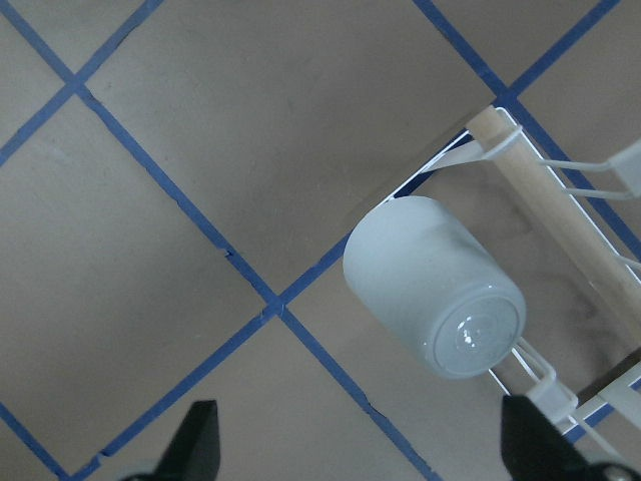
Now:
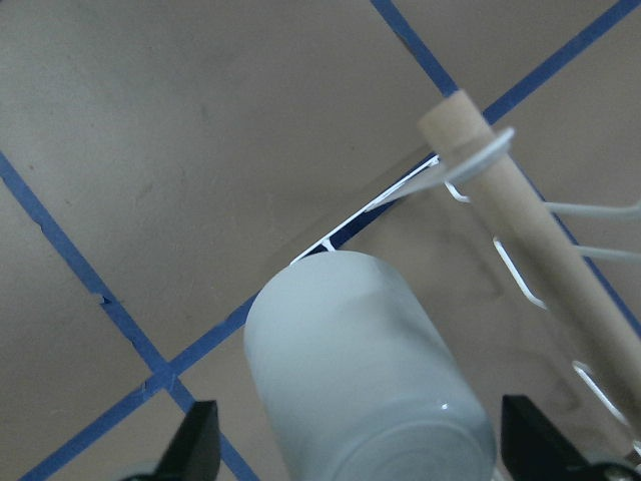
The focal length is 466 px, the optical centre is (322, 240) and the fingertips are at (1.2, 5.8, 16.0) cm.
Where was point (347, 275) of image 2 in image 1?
[417, 214]
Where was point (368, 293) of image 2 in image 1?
[434, 225]
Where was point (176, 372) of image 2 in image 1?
[284, 302]
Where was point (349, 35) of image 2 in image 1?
[398, 33]
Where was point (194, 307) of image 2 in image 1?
[294, 254]
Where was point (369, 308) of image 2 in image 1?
[436, 234]
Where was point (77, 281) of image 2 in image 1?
[207, 240]
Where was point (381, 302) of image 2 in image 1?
[443, 230]
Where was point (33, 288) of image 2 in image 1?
[176, 247]
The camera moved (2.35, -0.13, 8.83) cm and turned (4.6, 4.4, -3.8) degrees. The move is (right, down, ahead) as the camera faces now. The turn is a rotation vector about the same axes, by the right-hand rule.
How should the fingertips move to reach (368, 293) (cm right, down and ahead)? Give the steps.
Match in image 1: (434, 225)
Lens distortion: small
Without the rotation = (434, 225) rotated by (-4.6, -4.4, 3.8) degrees = (396, 269)
Shift in x = 396 - 368 = 28 px
Pixels from centre = 396 - 322 = 74 px
Depth = (focal length * move right - pixels from centre * move ahead) / shift = (466 * 2.35 - 74 * 8.83) / 28 = (1095.1 - 653.42) / 28 = 441.68 / 28 = 15.8 cm
Right of the camera = (x - centre x) * depth / focal length = (368 - 322) * 15.8 / 466 = 1.6 cm
Down from the camera = (y - centre y) * depth / focal length = (293 - 240) * 15.8 / 466 = 1.8 cm
From the fingertips = (right, down, depth) - fingertips = (1.6, 1.8, 15.8) - (1.2, 5.8, 16.0) = (0.4, -4.0, -0.2) cm
Between the fingers? no
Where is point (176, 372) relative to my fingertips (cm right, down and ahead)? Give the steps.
Match in image 1: (284, 302)
Lens distortion: small
Without the rotation = (284, 302) rotated by (-4.6, -4.4, 3.8) degrees = (241, 337)
Shift in x = 241 - 176 = 65 px
Pixels from centre = 241 - 322 = -81 px
Depth = (focal length * move right - pixels from centre * move ahead) / shift = (466 * 2.35 - (-81) * 8.83) / 65 = (1095.1 - (-715.23)) / 65 = 1810.33 / 65 = 27.9 cm
Right of the camera = (x - centre x) * depth / focal length = (176 - 322) * 27.9 / 466 = -8.7 cm
Down from the camera = (y - centre y) * depth / focal length = (372 - 240) * 27.9 / 466 = 7.9 cm
From the fingertips = (right, down, depth) - fingertips = (-8.7, 7.9, 27.9) - (1.2, 5.8, 16.0) = (-9.9, 2.1, 11.9) cm
Between the fingers? no
